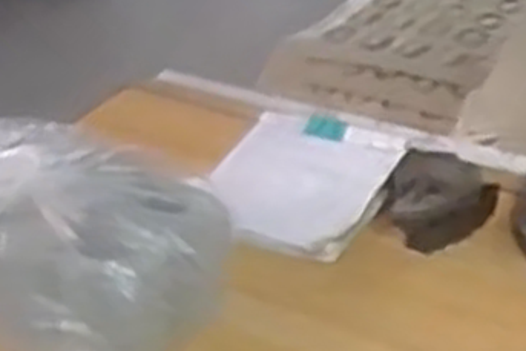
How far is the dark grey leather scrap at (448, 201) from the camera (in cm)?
126.1
